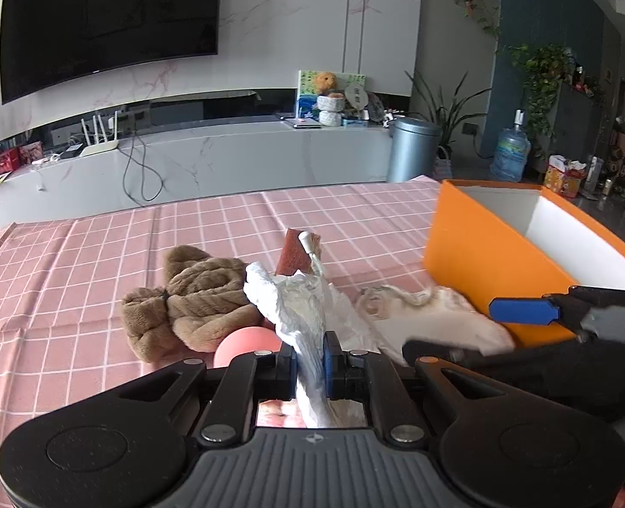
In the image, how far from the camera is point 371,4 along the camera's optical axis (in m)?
1.38

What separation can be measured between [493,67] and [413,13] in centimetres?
81.2

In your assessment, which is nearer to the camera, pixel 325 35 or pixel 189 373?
pixel 189 373

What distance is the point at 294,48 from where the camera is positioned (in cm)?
143.1

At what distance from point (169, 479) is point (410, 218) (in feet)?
1.63

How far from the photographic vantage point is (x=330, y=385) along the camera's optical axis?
0.10m

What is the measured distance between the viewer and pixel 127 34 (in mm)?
1033

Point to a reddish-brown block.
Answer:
(295, 251)

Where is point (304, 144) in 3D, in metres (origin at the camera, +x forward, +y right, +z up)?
(1.498, -0.041, 0.535)

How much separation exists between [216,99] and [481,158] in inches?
77.80

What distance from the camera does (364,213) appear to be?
503 millimetres

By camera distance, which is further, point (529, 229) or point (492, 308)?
point (529, 229)

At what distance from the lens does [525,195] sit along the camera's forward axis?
15.04 inches

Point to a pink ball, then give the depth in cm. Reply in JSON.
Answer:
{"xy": [248, 342], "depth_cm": 19.1}

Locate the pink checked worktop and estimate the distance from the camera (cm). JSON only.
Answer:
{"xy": [97, 251], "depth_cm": 37.7}

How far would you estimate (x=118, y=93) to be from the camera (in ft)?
4.09

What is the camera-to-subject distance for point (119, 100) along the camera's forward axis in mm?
1269

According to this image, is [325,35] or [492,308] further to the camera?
[325,35]

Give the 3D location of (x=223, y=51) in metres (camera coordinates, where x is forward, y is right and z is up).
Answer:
(1.331, -0.445, 1.013)

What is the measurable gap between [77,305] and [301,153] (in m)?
1.37
